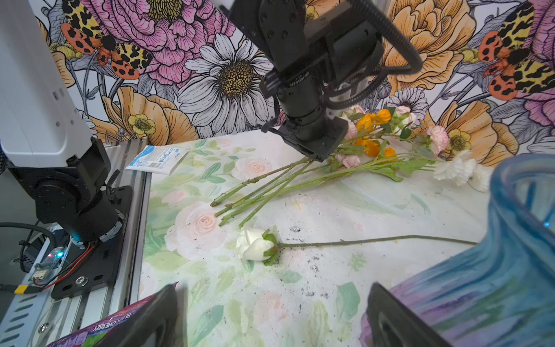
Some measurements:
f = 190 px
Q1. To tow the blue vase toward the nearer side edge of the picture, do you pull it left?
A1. no

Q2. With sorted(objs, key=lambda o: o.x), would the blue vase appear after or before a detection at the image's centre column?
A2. after

